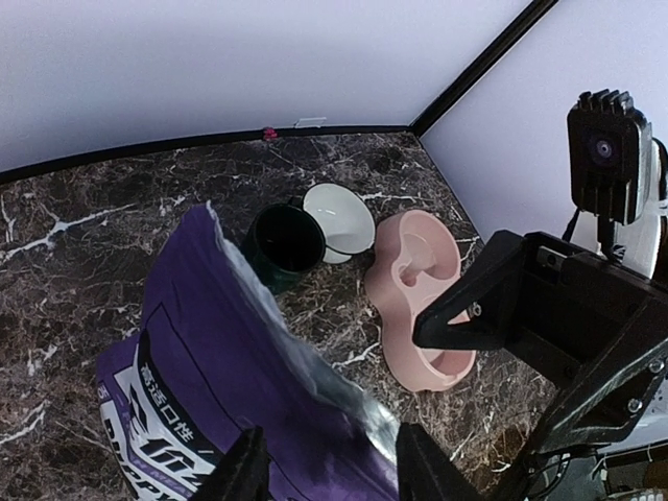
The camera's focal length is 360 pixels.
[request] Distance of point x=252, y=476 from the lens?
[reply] 0.077 m
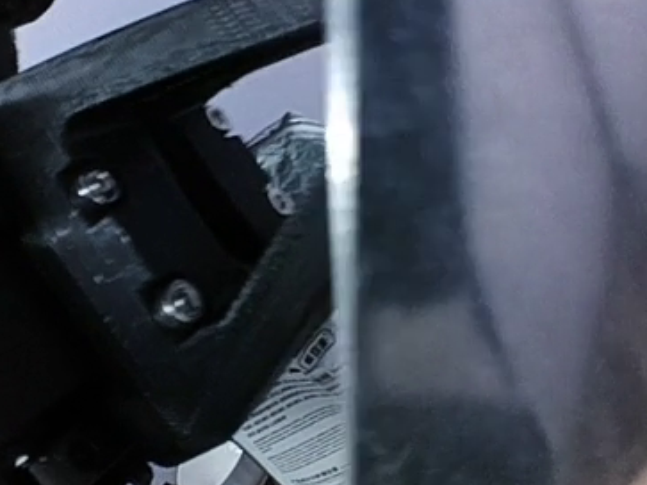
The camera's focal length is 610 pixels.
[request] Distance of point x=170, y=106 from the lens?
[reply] 0.098 m
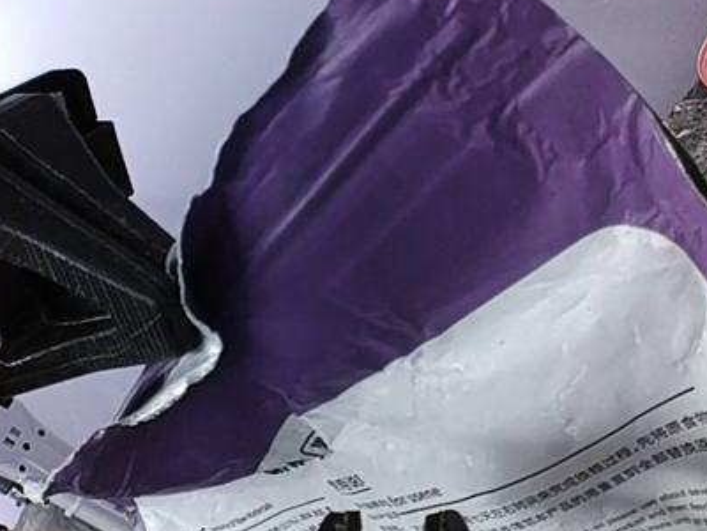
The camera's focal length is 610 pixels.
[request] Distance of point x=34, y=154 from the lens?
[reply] 0.125 m
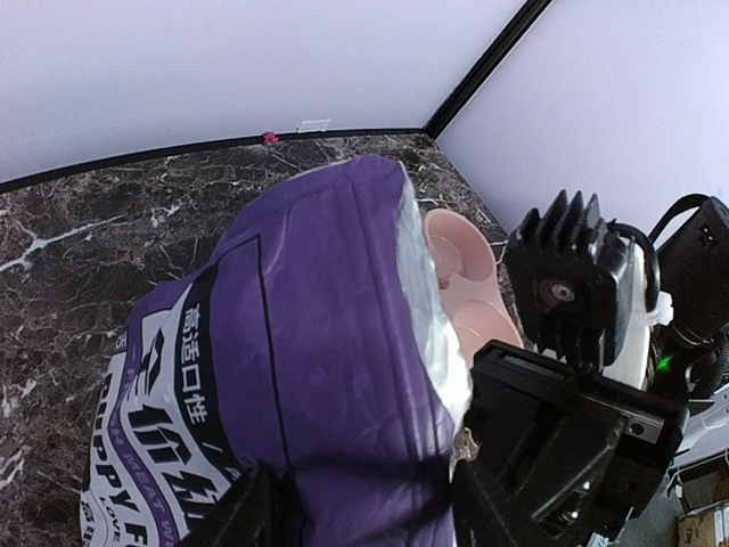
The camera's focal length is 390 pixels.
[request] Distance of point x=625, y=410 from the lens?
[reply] 0.116 m
